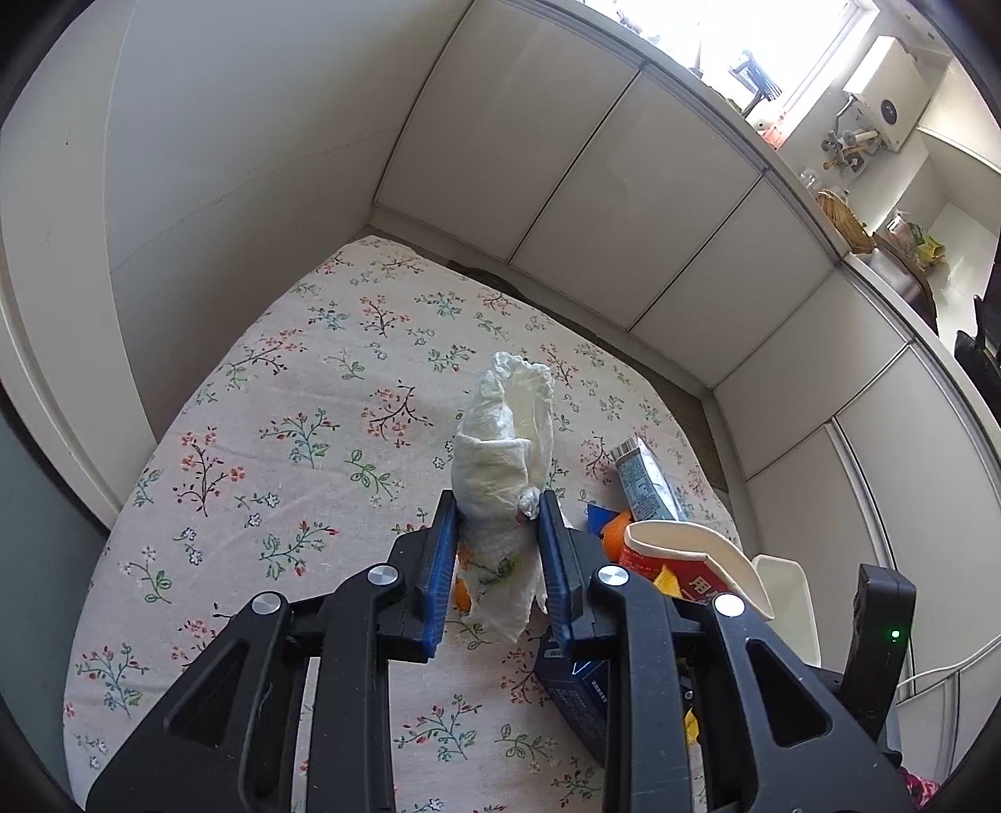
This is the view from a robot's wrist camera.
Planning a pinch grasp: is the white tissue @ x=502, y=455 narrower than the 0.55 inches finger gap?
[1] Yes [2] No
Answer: 2
